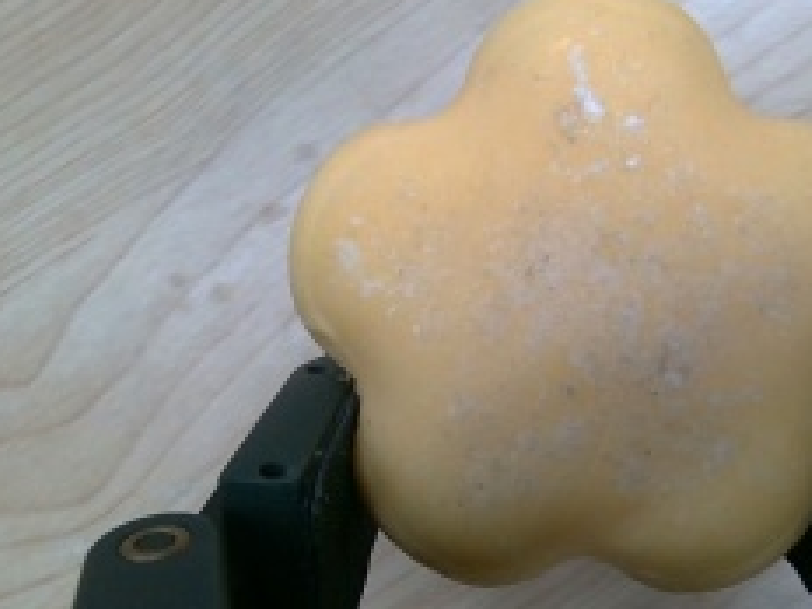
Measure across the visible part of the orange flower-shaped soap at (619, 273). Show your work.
True span ≈ 5.9 cm
Edge pixels: (407, 551), (746, 110)
Span in the image = √((746 - 407)² + (551 - 110)²) = 556 px
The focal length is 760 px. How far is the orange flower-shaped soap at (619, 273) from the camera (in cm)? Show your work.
Depth = focal length · true span / span in the image = 760 · 5.9 / 556 = 8.1 cm
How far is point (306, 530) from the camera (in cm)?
7.2
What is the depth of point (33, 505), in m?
0.149
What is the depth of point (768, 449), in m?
0.080
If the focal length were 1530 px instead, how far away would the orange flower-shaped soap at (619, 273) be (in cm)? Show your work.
Depth = focal length · true span / span in the image = 1530 · 5.9 / 556 = 16.2 cm
